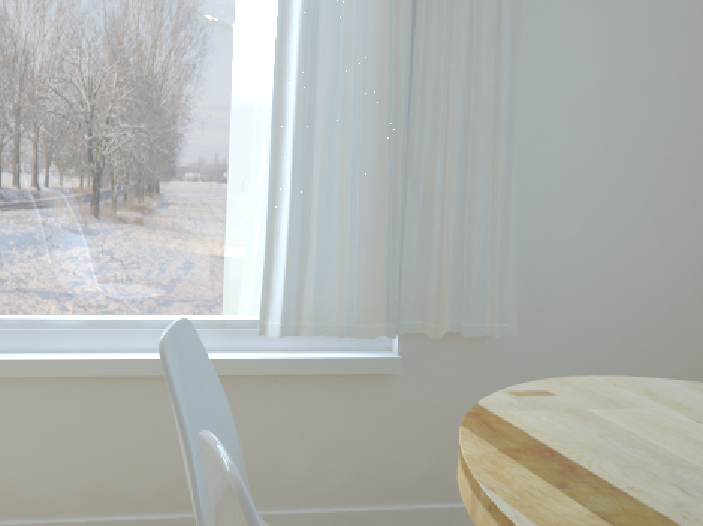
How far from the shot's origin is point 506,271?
4.00 metres

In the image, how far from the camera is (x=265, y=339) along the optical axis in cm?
396

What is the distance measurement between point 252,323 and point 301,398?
265mm

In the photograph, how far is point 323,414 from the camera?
3978 mm

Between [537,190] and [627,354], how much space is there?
24.3 inches

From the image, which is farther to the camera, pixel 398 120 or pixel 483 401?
pixel 398 120

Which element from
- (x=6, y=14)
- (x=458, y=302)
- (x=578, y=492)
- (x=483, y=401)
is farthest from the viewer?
(x=458, y=302)

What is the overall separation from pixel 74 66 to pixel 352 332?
1101 mm

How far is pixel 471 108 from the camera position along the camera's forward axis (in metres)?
3.93

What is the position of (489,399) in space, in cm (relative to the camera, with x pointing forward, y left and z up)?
(256, -27, -26)

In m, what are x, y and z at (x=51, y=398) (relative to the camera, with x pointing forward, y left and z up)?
(3.75, 0.84, -0.38)

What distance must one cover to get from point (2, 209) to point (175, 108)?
57cm

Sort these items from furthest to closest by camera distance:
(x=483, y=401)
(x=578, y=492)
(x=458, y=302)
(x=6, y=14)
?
1. (x=458, y=302)
2. (x=6, y=14)
3. (x=483, y=401)
4. (x=578, y=492)

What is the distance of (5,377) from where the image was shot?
12.2 ft

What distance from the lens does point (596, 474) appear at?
2.05 meters

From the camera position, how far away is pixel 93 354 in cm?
378

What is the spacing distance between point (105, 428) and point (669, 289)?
1818mm

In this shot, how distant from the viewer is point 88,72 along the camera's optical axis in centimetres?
375

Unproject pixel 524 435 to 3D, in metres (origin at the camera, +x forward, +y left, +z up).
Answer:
(2.28, -0.29, -0.29)

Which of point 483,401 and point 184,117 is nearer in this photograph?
point 483,401

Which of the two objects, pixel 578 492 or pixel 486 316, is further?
pixel 486 316

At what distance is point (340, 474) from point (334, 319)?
0.51 m

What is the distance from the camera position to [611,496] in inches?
76.0
